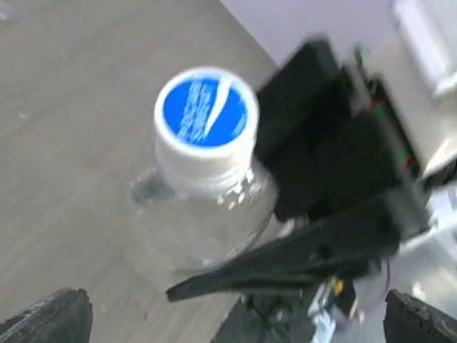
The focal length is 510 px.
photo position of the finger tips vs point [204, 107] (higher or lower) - lower
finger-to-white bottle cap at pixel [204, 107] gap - 5.6 cm
